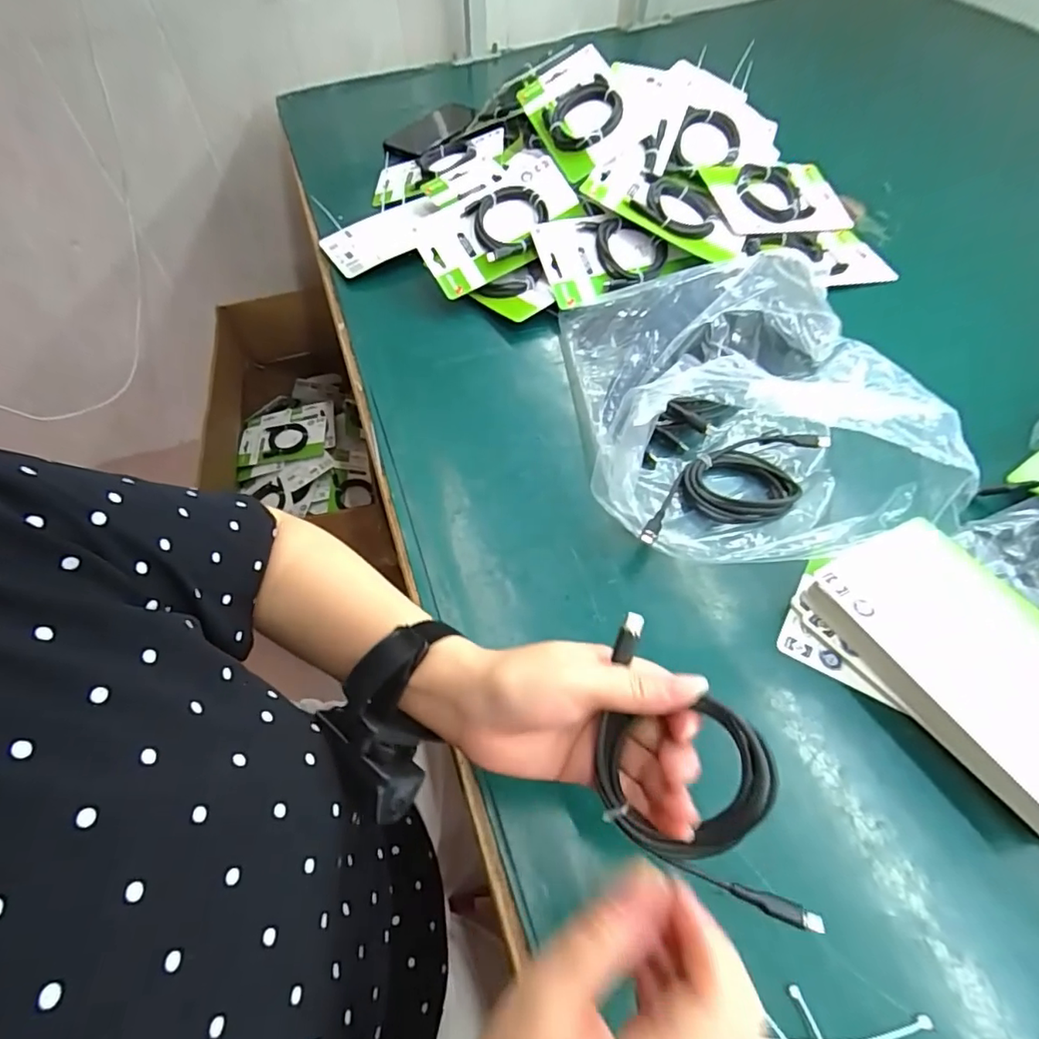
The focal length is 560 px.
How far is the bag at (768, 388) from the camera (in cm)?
45.0
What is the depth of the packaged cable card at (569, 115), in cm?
63.7
